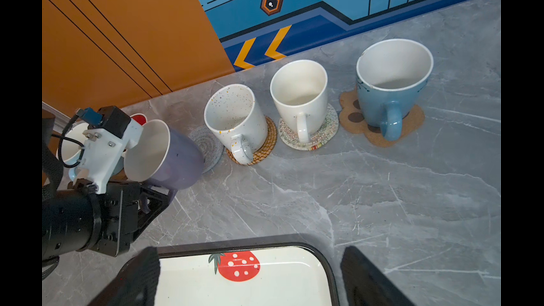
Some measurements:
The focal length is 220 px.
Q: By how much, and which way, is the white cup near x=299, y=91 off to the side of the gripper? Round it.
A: 0.08 m to the right, roughly.
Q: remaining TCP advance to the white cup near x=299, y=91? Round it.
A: I'd say 0.29 m.
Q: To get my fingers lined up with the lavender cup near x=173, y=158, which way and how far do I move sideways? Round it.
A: Best guess: 0.11 m to the left.
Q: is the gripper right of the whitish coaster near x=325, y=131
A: no
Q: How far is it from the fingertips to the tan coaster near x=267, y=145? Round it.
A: Distance is 0.31 m.
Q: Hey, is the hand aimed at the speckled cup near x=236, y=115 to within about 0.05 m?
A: no
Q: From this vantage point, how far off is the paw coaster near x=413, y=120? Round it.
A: That's 0.33 m.
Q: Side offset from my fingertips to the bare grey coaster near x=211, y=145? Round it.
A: Best guess: 0.08 m to the left.
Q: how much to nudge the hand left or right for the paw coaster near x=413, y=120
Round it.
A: I'd say 0.25 m to the right.
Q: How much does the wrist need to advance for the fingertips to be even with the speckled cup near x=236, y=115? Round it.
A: 0.33 m forward.
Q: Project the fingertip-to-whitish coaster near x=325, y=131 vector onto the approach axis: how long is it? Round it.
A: 0.27 m in the pointing direction.
